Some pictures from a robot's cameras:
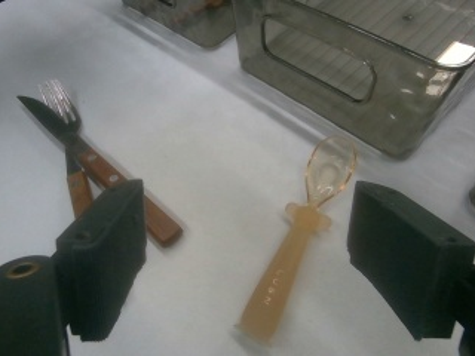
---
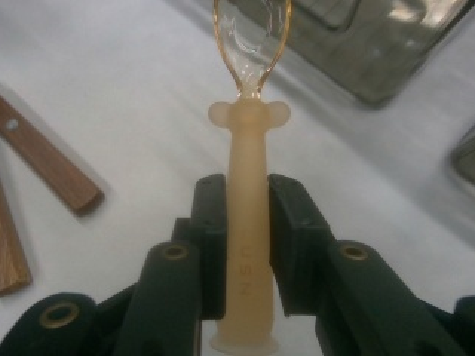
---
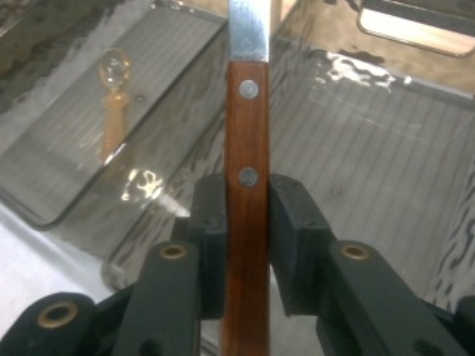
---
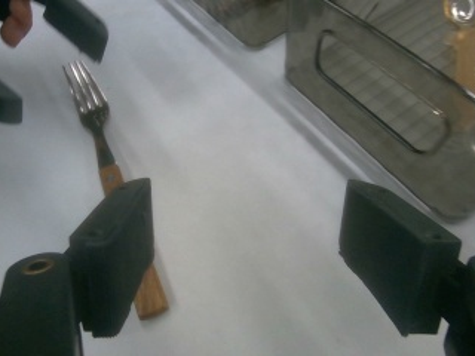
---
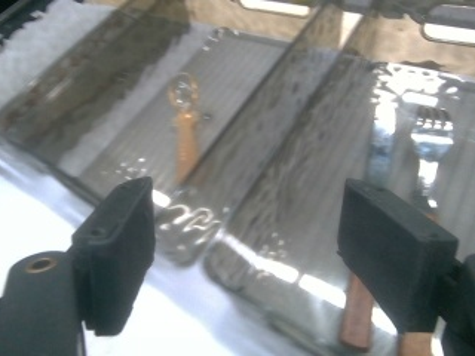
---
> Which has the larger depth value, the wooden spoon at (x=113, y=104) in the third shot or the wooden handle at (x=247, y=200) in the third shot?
the wooden spoon
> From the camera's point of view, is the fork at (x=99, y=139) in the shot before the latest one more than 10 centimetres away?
yes
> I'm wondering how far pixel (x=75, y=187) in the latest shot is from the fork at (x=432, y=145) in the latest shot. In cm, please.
25.6 centimetres
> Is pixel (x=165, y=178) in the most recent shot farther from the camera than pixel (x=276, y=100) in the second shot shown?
yes
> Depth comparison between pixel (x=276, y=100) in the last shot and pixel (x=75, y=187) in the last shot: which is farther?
pixel (x=276, y=100) in the last shot
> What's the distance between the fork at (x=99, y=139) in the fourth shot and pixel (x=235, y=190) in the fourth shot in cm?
10.2 centimetres
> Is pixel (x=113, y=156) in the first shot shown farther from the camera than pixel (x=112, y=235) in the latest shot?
yes
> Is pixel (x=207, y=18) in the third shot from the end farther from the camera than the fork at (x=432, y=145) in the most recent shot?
yes
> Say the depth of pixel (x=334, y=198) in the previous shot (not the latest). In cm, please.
19.8 centimetres
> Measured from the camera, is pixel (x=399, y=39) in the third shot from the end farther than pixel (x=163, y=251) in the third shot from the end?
yes
